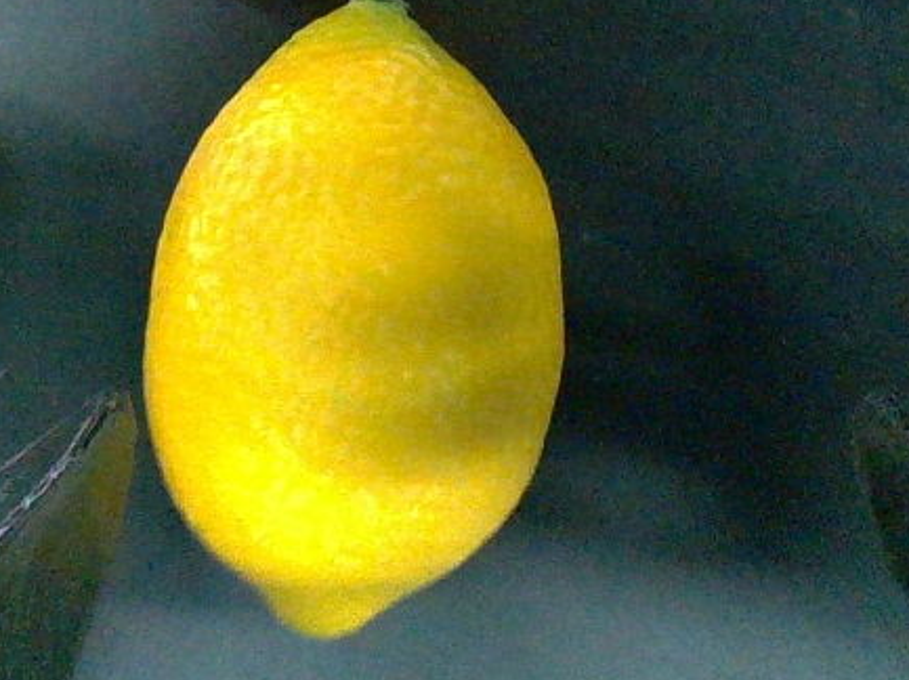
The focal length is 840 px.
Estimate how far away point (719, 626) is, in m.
0.149
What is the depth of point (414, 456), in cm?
10.4
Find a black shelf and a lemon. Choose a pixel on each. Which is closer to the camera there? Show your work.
Black shelf: pixel (754, 143), depth ≈ 17.7 cm
Lemon: pixel (357, 313), depth ≈ 10.4 cm
Depths: 10.4 < 17.7
Closer to the camera: lemon
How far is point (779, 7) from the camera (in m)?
0.186
